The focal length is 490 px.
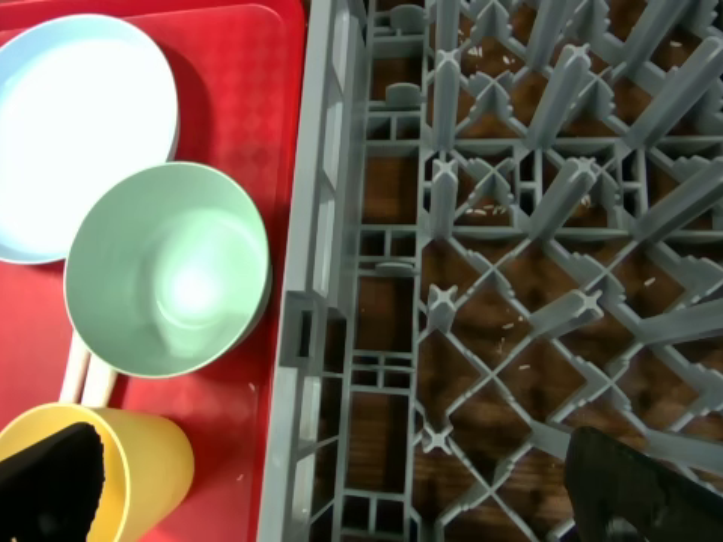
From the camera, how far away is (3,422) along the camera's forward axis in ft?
0.975

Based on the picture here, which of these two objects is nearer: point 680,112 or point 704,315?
point 704,315

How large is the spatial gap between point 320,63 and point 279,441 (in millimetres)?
158

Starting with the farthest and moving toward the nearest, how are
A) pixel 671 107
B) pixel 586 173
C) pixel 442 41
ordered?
pixel 442 41, pixel 671 107, pixel 586 173

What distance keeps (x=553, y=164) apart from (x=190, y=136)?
230mm

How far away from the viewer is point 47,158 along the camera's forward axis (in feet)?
1.100

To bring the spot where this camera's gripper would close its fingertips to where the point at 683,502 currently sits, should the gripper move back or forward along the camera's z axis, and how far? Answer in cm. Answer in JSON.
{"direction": "back", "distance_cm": 2.7}

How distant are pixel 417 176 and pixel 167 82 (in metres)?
0.178

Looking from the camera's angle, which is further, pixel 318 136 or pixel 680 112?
pixel 680 112

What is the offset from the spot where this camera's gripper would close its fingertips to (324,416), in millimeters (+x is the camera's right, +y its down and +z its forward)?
(-14, 43, 167)

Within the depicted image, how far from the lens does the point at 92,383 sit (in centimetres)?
28.4

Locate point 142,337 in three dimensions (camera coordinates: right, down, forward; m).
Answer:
(-0.131, 0.040, 0.283)

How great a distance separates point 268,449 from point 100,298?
0.521 feet

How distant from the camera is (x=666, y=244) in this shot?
263 millimetres

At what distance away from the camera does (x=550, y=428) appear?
246 millimetres

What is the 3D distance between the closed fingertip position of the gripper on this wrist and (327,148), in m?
0.159

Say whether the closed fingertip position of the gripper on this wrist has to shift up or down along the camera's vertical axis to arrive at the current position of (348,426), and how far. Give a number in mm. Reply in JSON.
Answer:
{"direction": "down", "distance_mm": 50}

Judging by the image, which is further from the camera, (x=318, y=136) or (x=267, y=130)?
(x=267, y=130)

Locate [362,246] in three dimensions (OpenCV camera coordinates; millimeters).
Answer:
(0, -14, 285)

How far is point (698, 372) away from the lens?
24.0cm

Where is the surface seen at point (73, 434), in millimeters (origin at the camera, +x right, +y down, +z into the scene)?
(-51, 29, 83)

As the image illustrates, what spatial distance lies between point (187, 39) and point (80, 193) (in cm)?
13.3

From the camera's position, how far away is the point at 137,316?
0.290 metres

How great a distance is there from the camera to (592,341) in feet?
0.856

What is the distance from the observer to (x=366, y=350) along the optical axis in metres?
0.273

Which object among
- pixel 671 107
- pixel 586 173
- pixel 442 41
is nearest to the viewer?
pixel 586 173

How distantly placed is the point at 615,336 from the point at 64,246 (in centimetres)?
33.9
